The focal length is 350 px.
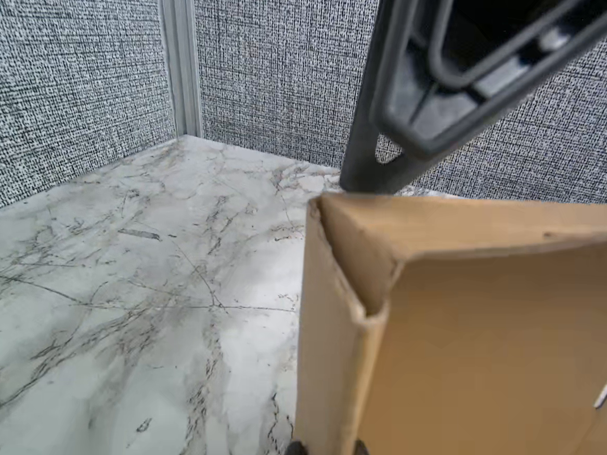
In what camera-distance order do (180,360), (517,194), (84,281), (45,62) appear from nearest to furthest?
(180,360) → (84,281) → (45,62) → (517,194)

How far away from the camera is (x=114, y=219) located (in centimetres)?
37.1

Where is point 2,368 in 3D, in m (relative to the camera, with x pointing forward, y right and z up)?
(0.211, -0.179, -0.080)

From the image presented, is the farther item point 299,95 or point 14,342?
point 299,95

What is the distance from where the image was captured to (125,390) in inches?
8.06

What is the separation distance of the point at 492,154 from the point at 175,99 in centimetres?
53.8

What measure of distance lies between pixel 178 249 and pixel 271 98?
370 mm

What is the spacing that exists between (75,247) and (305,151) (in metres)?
0.402

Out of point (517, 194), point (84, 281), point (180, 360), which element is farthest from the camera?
point (517, 194)

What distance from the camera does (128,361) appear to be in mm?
223

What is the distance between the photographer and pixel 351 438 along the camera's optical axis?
6.4cm

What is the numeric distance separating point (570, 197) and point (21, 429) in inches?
26.92

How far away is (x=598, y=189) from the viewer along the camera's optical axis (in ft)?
1.703

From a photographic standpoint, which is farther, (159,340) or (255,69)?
(255,69)

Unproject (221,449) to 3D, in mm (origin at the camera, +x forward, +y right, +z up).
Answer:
(178, -43, -110)

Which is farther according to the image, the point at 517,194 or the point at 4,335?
the point at 517,194

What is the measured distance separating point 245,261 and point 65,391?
157 millimetres

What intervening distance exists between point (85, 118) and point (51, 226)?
0.629 ft

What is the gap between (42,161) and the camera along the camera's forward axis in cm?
43.5

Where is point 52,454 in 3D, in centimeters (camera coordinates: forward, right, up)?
(17.1, -12.4, -10.6)

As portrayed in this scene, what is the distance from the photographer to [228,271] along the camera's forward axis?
1.005 ft

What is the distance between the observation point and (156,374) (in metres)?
0.216

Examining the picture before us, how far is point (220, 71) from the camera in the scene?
625 millimetres
